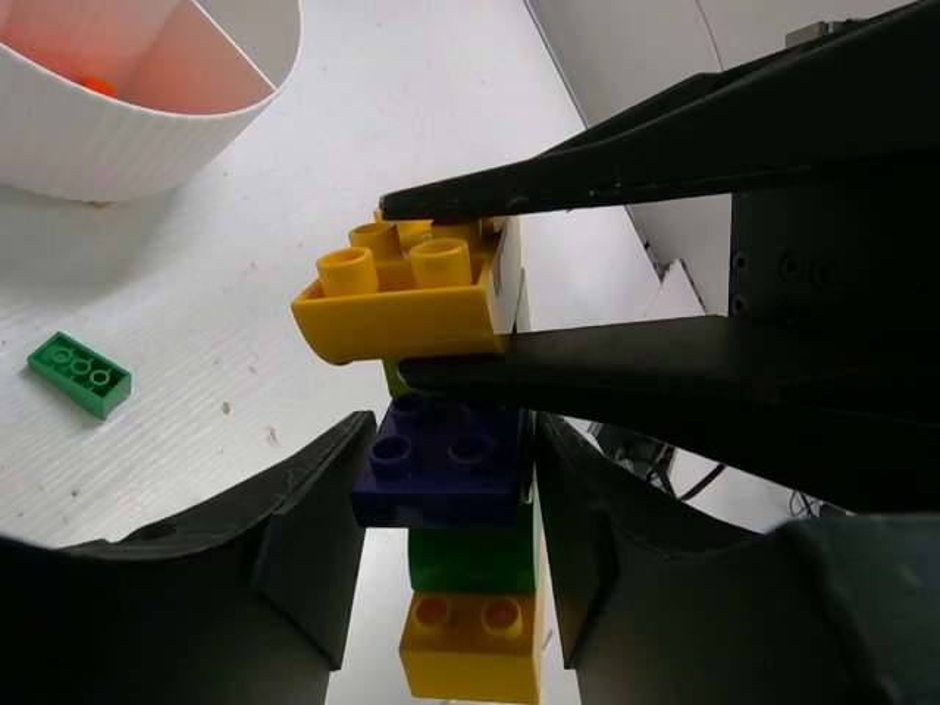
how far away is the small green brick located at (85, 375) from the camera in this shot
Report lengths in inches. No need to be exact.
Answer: About 9 inches
